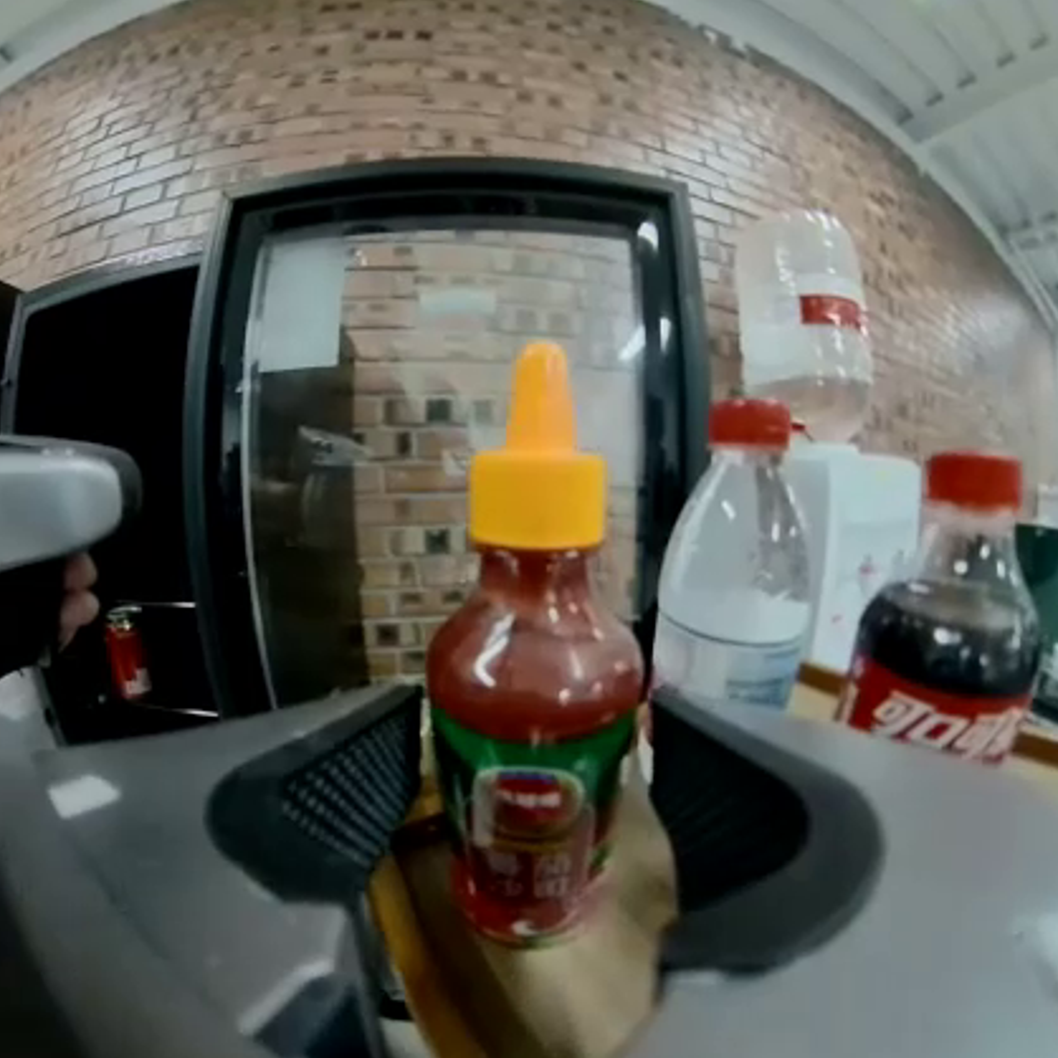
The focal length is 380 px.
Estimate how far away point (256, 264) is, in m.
0.226
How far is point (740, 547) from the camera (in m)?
0.126
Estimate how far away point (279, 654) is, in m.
0.264
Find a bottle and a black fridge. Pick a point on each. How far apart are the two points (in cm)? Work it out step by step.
Bottle: at (535, 672), depth ≈ 7.1 cm
Black fridge: at (304, 385), depth ≈ 25.1 cm
Offset in the image plane ≈ 20.8 cm
Depth offset = 25.1 − 7.1 = 18.0 cm
Straight-line distance = √(offset in the image plane² + depth offset²) = √(20.8² + 18.0²) = 27.5 cm
